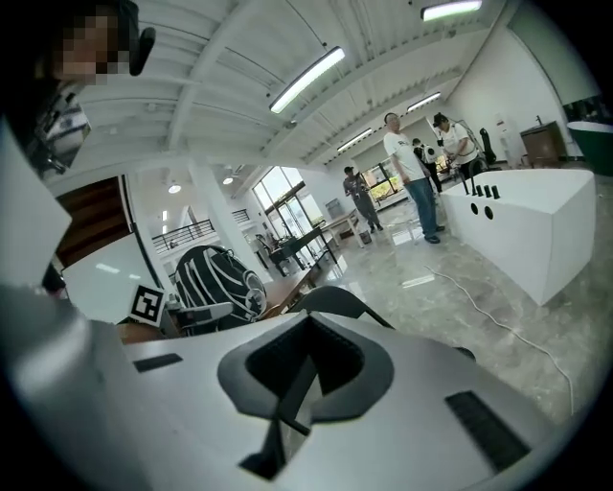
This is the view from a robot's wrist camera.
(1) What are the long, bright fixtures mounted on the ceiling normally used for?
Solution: Lighting the room
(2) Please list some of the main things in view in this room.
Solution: People, ceiling lights, a black backpack, a white counter-like structure, a white cable, windows and tables
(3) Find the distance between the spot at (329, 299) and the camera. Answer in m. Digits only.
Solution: 0.5
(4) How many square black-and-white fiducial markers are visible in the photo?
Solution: One marker
